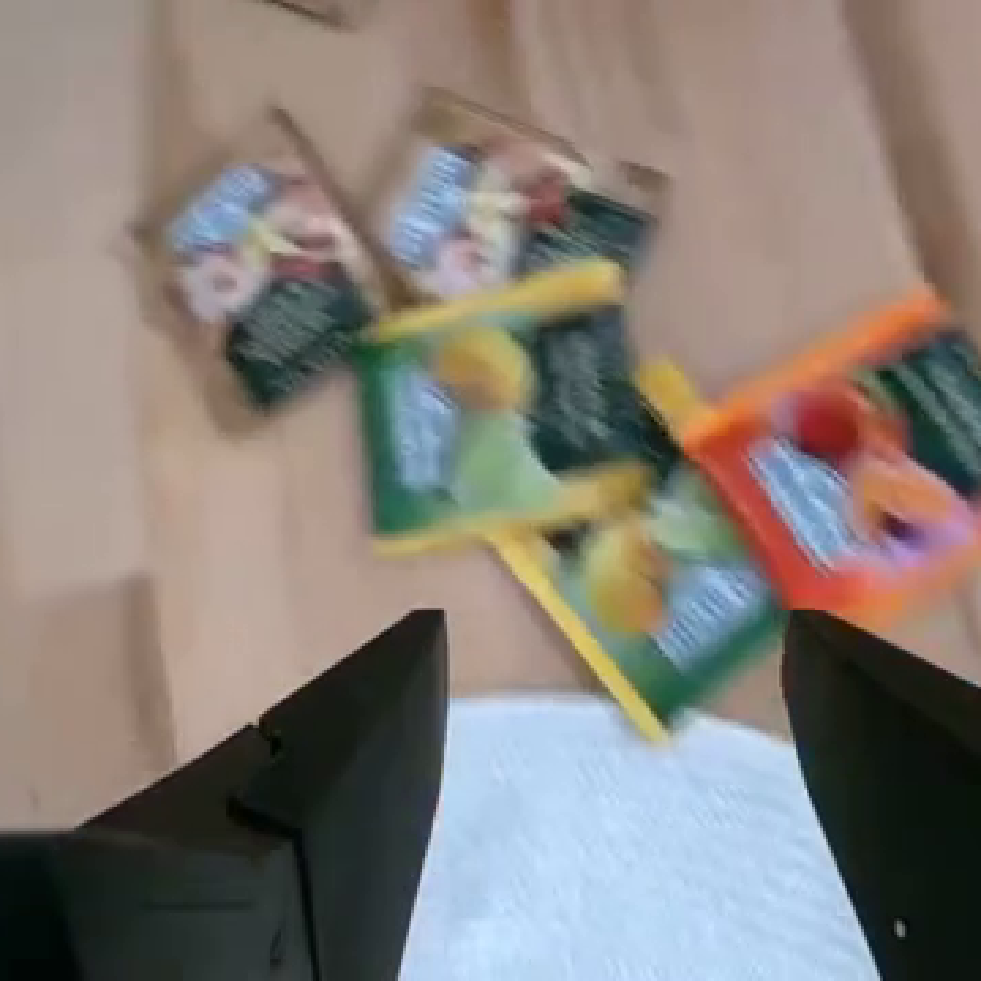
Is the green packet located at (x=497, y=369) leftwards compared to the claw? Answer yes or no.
yes
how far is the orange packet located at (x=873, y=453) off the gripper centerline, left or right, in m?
right by 0.07 m
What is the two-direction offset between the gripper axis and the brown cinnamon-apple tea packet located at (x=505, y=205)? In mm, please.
left by 23 mm, up by 44 mm
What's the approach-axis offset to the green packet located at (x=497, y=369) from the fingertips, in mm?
131 mm
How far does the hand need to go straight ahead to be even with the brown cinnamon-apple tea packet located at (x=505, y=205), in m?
0.15 m
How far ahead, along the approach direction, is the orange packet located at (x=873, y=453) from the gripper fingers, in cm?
11 cm
